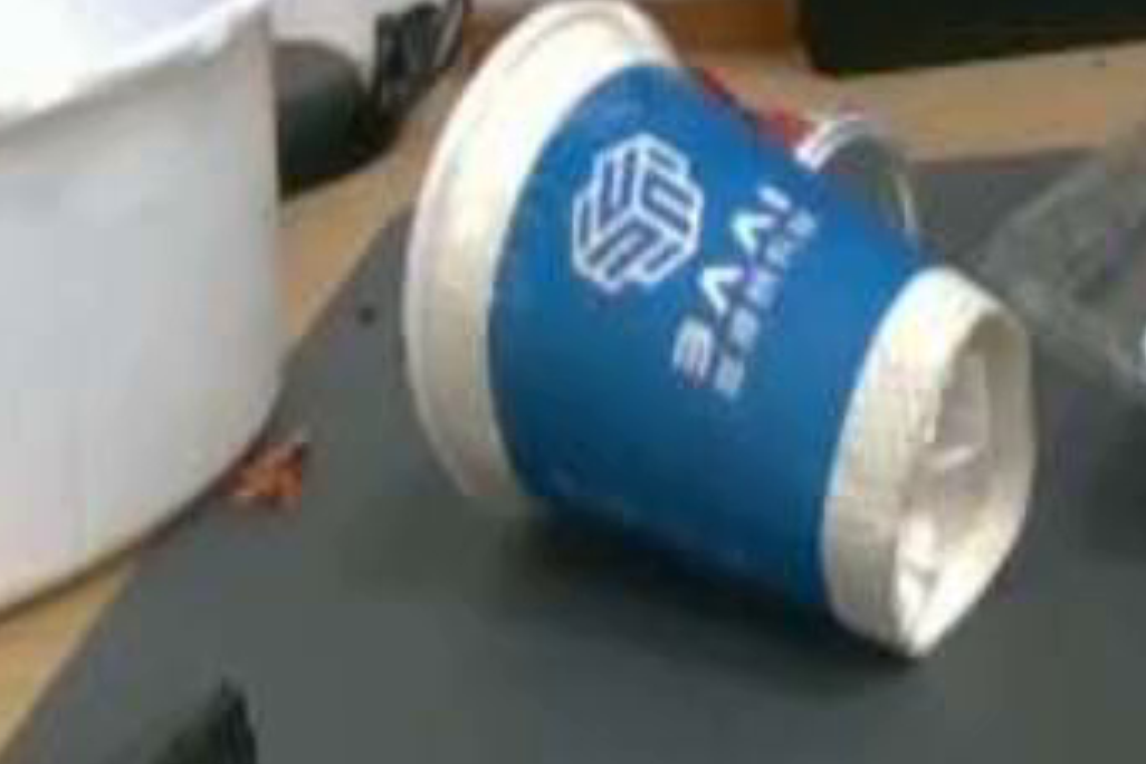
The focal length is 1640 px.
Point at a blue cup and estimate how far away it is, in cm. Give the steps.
Position in the image: (698, 326)
Edge pixels: (421, 206), (1038, 431)
Size in pixels = √((1038 − 421)² + (431 − 206)²) = 657 px
Actual size ≈ 13.3 cm
Distance = focal length × actual size ÷ size in pixels = 1640 × 13.3 ÷ 657 = 33.2 cm
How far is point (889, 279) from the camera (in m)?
0.312
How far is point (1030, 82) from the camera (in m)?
0.668
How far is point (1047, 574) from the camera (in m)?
0.347
